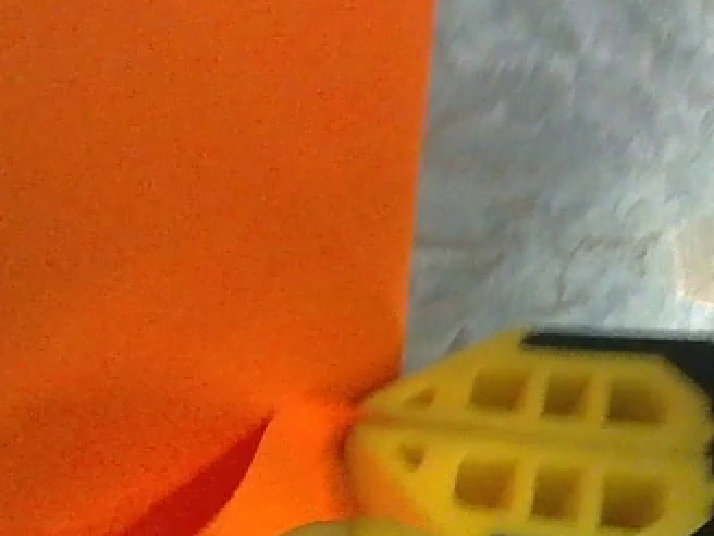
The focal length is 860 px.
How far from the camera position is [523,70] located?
0.609 feet

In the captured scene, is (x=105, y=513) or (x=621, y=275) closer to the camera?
(x=105, y=513)

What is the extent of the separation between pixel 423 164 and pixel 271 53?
0.049 metres

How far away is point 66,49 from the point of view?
10.3 centimetres

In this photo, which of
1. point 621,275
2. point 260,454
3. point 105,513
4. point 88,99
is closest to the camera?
point 88,99

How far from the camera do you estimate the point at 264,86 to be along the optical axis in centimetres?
12.8

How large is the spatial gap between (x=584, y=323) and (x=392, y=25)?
12.8cm

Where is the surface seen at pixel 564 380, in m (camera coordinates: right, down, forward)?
(0.038, 0.020, 0.156)

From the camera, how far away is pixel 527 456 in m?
0.145

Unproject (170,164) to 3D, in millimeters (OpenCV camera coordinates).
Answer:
(-26, -15, 119)

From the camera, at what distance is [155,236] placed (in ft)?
0.395

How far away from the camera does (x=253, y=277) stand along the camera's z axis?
0.451 ft

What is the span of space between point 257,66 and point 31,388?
0.056 m

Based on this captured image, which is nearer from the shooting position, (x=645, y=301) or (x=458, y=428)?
(x=458, y=428)

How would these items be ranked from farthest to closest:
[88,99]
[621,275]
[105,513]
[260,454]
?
1. [621,275]
2. [260,454]
3. [105,513]
4. [88,99]

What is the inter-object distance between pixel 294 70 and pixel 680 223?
7.50 inches

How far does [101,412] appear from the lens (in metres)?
0.123

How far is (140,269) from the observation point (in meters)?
0.120

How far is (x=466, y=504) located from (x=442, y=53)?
0.083m

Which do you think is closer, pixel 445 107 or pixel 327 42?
pixel 327 42

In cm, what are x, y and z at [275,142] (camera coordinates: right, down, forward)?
(-1.3, -2.0, 13.3)

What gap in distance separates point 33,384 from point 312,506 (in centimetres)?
6.6

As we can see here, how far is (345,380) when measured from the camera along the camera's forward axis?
162 millimetres
